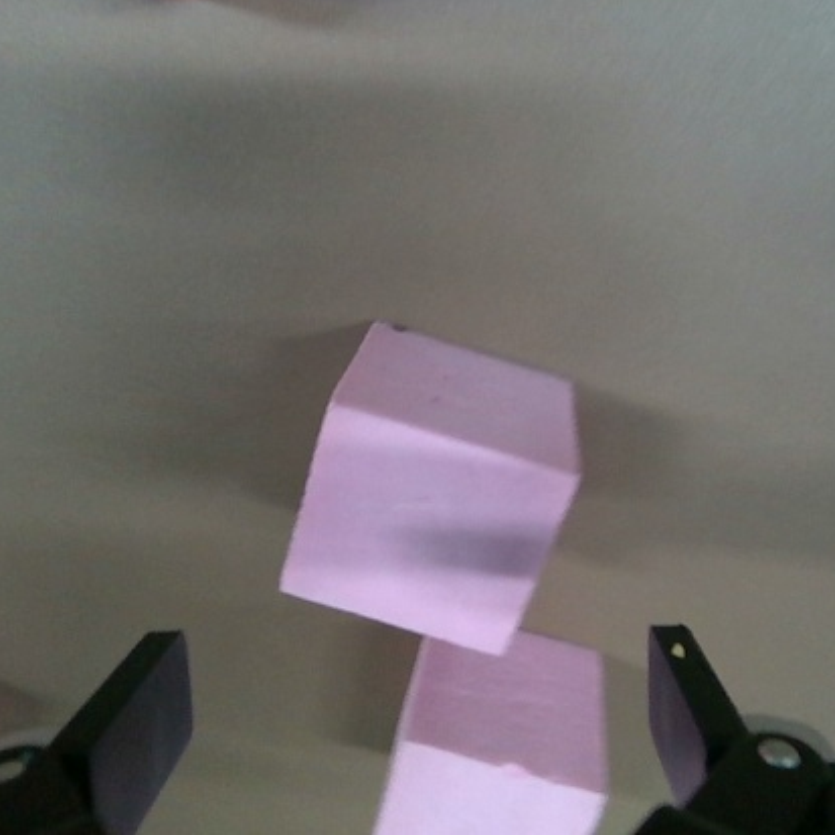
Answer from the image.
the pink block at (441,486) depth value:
19 cm.
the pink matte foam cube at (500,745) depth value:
23 cm.
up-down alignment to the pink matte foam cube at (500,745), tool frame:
6 cm down.
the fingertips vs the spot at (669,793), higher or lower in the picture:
Higher.
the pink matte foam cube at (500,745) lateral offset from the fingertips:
2 cm right.
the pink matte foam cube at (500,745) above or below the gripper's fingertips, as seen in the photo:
Below.
